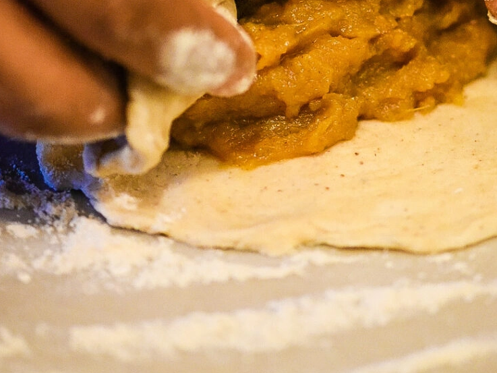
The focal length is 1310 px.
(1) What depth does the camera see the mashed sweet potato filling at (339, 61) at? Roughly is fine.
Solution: 30 centimeters.
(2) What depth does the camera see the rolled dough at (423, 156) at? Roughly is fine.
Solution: 30 centimeters.
